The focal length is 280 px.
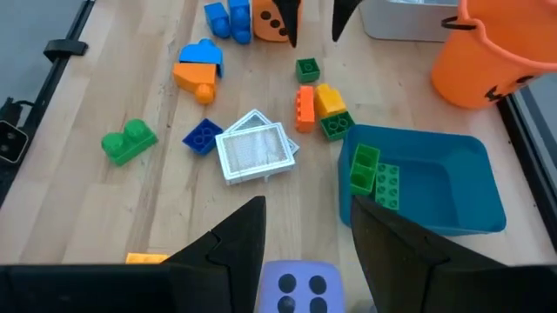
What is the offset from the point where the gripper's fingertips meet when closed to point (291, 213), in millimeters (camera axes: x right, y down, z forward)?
(5, 54, 259)

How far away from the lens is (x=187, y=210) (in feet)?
1.177

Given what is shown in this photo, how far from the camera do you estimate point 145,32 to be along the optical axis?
0.487 meters

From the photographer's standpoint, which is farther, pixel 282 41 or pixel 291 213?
pixel 282 41

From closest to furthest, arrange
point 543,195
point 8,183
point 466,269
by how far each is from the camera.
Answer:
point 466,269
point 8,183
point 543,195

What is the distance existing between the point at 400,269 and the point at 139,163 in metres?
0.384

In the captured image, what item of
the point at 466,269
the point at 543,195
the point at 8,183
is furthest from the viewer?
the point at 543,195

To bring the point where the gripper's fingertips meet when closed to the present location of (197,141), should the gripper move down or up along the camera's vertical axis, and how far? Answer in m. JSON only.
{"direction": "up", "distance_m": 0.042}

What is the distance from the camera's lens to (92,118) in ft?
1.331

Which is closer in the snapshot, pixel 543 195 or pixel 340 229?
pixel 340 229

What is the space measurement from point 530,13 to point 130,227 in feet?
2.091

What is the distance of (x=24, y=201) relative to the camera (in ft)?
1.139

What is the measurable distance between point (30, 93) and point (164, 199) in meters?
0.275

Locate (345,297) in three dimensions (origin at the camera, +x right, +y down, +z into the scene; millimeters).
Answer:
(78, 164, 329)

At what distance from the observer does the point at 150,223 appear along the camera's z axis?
1.144 feet

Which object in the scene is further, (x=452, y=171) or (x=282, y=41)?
(x=282, y=41)

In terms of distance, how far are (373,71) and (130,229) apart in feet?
1.469

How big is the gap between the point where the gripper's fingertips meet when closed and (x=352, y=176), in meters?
0.272

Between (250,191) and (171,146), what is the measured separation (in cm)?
13.1

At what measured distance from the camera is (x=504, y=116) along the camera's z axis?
0.465 m

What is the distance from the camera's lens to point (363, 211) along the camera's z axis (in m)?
0.089

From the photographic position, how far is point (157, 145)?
0.395m

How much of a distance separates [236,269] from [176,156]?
0.356 m

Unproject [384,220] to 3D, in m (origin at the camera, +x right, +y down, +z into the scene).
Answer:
(0.030, 0.018, 0.080)

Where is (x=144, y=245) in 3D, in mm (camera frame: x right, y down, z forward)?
(-163, 105, 336)

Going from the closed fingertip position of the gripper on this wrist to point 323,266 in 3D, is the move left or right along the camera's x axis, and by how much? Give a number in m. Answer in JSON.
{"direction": "right", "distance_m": 0.032}

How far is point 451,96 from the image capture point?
0.449 m
